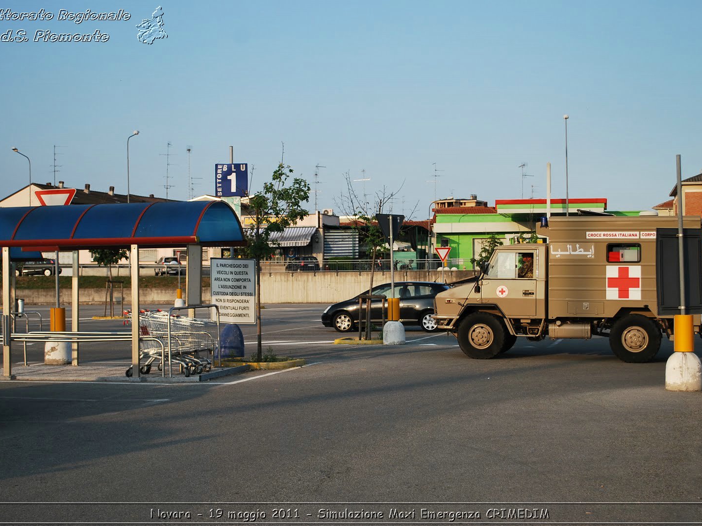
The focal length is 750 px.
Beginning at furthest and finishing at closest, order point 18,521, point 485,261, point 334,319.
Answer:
point 485,261
point 334,319
point 18,521

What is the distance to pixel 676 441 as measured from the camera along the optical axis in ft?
26.9

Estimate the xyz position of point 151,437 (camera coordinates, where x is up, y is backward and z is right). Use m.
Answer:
(-2.04, -8.82, -2.33)

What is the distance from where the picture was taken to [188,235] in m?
13.5

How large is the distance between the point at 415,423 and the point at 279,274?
41547mm

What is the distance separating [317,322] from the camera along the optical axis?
30.9 m

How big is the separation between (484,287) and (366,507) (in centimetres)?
1089

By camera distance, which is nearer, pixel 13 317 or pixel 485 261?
pixel 13 317

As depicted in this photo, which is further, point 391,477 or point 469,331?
point 469,331

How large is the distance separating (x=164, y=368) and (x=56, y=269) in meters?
6.91

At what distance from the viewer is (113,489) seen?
659cm

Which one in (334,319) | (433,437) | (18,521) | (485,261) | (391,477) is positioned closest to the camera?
(18,521)

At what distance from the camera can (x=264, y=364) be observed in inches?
601

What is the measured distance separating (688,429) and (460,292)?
8.01 meters

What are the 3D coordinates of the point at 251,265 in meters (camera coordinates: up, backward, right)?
(-0.05, -15.37, -2.03)

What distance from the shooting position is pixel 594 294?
1556 centimetres

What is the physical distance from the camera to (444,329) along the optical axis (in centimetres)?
1675

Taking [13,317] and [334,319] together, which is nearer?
[13,317]

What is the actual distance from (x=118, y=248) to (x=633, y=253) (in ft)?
34.4

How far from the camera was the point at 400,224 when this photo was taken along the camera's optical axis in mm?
20548

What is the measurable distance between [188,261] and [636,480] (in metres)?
10.6

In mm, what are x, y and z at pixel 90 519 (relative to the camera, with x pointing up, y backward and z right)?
(-1963, -5745, -1985)

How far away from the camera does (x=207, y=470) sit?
7.13 metres
